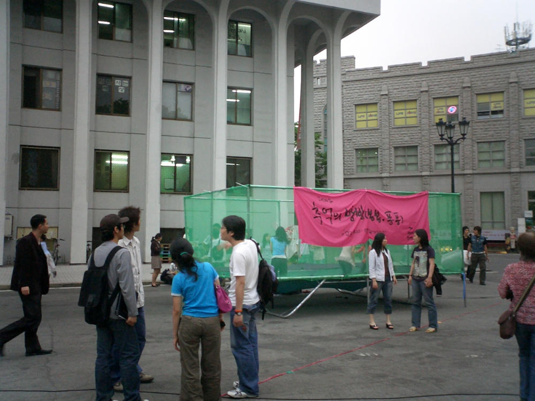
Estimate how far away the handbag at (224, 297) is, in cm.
520.0
